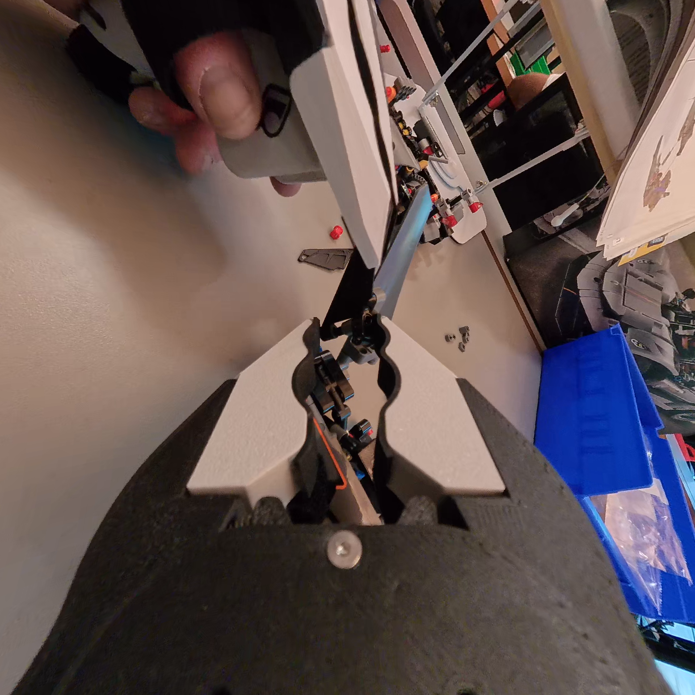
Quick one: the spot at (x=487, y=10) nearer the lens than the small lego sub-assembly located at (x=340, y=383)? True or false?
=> False
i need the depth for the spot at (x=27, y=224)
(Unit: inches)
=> 4.3 inches
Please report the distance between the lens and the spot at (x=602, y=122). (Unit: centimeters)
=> 28.3 centimeters
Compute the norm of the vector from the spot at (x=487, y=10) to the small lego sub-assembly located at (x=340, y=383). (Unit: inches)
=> 71.6 inches
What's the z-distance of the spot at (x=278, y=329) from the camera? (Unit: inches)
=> 6.7 inches
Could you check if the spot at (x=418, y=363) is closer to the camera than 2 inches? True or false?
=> False
